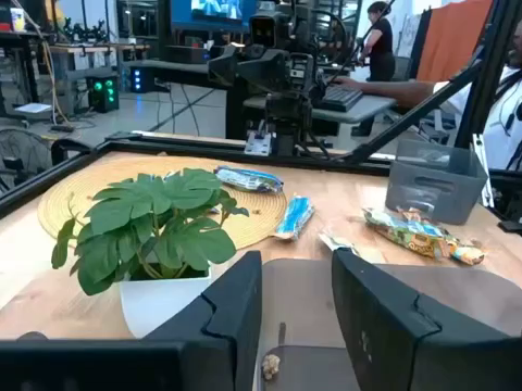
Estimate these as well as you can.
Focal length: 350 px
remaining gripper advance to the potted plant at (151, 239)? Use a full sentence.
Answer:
Projected onto the approach axis, the distance from the fingertips to the potted plant at (151, 239) comes to 104 mm.
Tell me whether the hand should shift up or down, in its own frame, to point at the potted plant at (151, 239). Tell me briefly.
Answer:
You'd move down.
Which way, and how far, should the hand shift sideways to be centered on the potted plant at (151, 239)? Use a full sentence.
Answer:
Compared with the fingertips, the potted plant at (151, 239) sits off to the side by 80 mm left.
